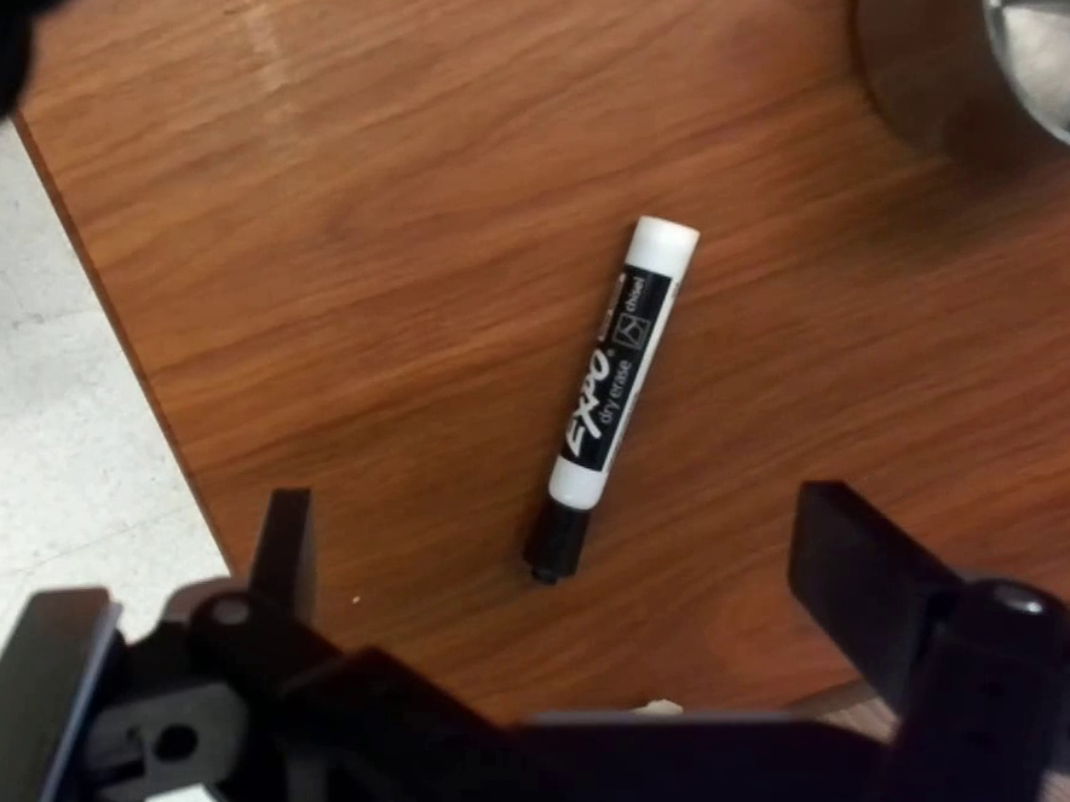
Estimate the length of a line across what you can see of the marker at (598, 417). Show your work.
Real size ≈ 12.3 cm
Endpoints: (539, 579), (671, 223)
Size in pixels = √((671 - 539)² + (579 - 223)²) = 380 px
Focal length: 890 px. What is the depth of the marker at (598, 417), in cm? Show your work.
Distance = focal length · real size / size in pixels = 890 · 12.3 / 380 = 28.8 cm
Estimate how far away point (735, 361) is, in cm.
29.3
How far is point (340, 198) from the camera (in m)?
0.28
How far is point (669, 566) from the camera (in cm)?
31.0
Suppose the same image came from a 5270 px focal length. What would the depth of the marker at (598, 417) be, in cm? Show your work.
Distance = focal length · real size / size in pixels = 5270 · 12.3 / 380 = 170.6 cm
